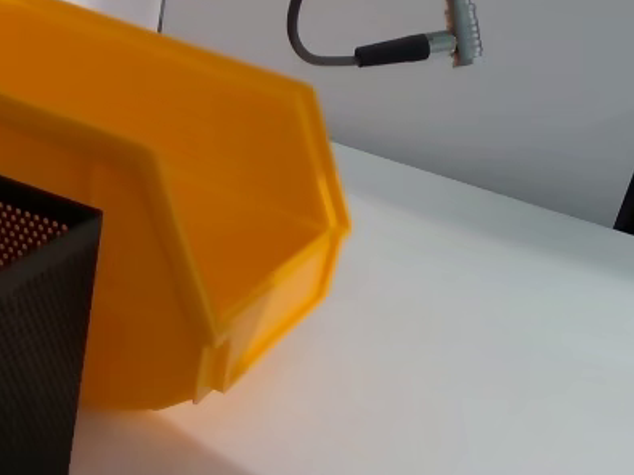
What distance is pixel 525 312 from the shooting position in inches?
22.48

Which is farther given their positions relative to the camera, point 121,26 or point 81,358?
point 121,26

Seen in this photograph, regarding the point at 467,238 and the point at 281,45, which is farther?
the point at 281,45

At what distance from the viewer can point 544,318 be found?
0.57 m

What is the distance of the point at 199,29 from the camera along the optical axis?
83.5 centimetres

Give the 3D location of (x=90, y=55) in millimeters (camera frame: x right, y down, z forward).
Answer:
(-109, -88, 486)

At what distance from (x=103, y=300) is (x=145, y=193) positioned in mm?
51

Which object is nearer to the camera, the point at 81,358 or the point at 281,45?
the point at 81,358

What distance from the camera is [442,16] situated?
2.535ft

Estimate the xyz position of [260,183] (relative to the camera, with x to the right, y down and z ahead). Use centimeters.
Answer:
(-2.7, -2.6, 47.1)

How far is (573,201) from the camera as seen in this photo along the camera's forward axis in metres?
0.79

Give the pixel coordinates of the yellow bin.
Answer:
(186, 207)

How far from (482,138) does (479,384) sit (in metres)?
0.35

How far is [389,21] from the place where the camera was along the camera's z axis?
786 mm

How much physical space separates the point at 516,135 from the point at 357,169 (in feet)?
0.46

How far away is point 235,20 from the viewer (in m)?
0.82

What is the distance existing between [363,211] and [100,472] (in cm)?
33.7

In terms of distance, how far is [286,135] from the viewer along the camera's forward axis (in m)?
0.46
